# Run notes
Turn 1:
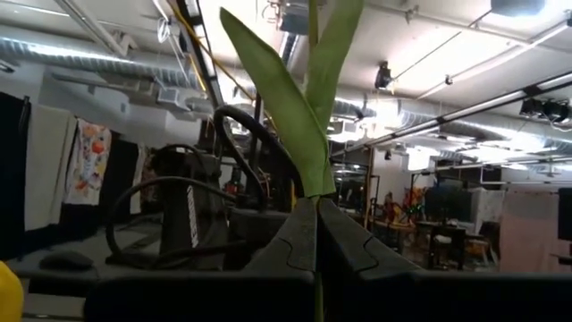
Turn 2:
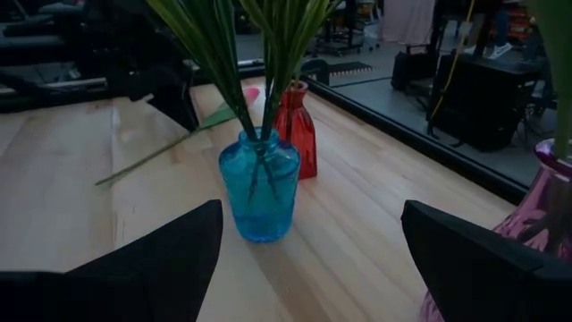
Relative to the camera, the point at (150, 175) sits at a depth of 36 cm.
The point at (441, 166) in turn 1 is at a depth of 536 cm.
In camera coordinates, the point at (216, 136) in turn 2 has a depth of 45 cm.
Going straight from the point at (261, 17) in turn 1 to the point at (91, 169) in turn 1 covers 318 cm.
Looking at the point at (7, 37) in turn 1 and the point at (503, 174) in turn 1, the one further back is the point at (503, 174) in turn 1.
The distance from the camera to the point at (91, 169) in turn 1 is 412 cm.
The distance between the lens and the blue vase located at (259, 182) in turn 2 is 24 cm.
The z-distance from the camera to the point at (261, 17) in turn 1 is 315 cm.
